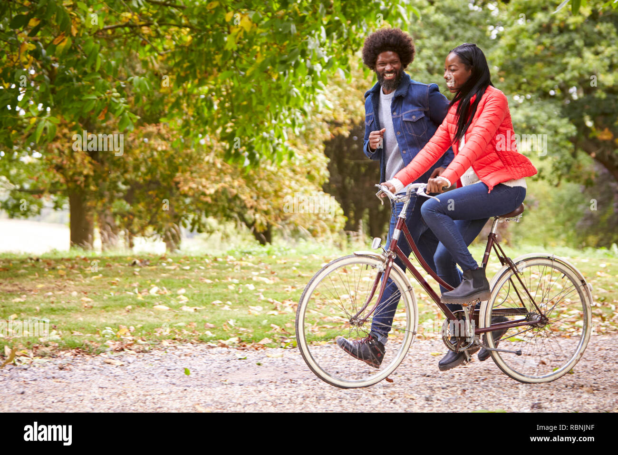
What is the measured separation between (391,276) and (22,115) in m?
8.89

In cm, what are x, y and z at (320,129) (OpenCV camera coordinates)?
(28, -240, 1513)

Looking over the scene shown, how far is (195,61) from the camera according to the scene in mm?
6805

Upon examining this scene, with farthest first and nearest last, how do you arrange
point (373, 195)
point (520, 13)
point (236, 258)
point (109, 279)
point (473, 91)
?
point (373, 195), point (520, 13), point (236, 258), point (109, 279), point (473, 91)

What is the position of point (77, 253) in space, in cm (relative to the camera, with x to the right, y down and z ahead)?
(-422, 48, 1130)

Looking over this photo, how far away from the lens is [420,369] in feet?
13.5

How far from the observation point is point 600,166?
2344 centimetres

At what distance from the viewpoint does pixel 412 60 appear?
4.07m

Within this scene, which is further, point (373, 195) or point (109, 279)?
point (373, 195)

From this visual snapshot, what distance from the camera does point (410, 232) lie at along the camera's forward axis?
3.86 meters

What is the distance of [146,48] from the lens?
8508mm

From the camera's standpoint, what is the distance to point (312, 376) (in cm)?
394

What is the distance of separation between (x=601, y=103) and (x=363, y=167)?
7.90 m

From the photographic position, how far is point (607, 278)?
7.96 metres

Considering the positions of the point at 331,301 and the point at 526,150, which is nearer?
the point at 331,301

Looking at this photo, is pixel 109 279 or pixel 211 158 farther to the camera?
pixel 211 158

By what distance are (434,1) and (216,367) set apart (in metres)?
16.7

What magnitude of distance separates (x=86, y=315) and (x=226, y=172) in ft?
26.2

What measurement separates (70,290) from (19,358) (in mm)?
2771

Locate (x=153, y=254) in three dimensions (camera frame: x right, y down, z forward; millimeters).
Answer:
(-2750, 475, 10938)

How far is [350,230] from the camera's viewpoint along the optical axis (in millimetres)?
22234

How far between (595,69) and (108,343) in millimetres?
14274

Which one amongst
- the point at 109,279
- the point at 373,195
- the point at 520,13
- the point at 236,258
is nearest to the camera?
the point at 109,279
